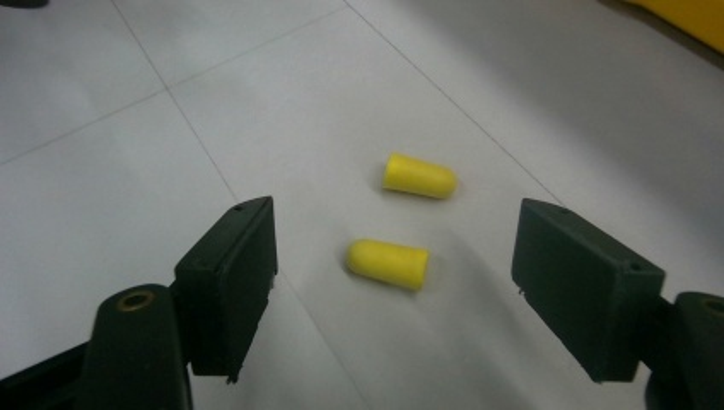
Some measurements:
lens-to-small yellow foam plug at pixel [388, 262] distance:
111 mm
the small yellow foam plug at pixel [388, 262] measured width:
12 mm
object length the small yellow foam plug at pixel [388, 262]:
24 mm
